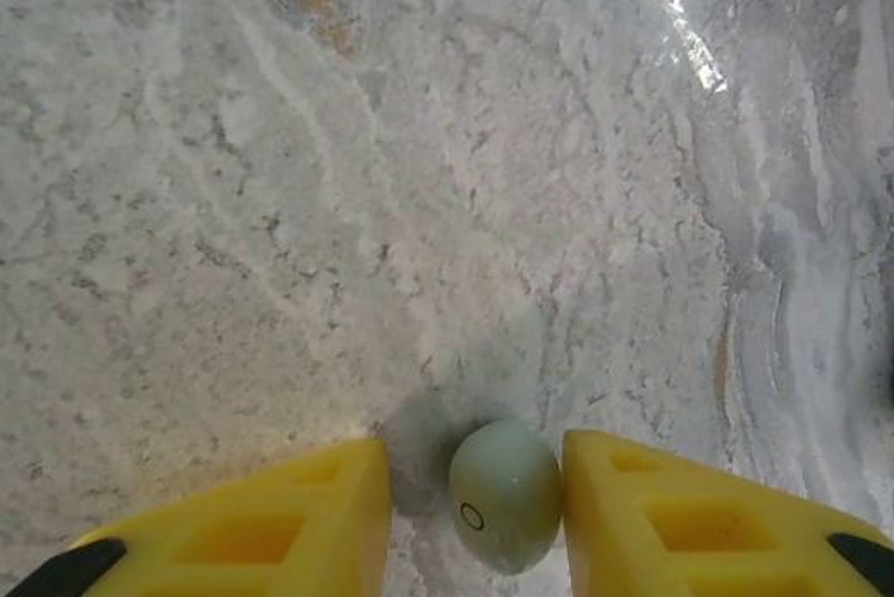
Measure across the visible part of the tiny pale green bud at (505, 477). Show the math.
Real size ≈ 2.0 cm
Endpoints: (505, 420), (505, 573)
Size in the image = 573 - 420 = 153 px
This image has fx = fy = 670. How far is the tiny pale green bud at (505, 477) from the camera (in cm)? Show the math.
Depth = focal length × real size / size in the image = 670 × 2.0 / 153 = 8.8 cm
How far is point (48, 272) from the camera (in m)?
0.07
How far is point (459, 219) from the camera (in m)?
0.09
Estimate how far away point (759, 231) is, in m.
0.11
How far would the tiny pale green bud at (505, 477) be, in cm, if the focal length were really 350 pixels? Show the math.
Depth = focal length × real size / size in the image = 350 × 2.0 / 153 = 4.6 cm
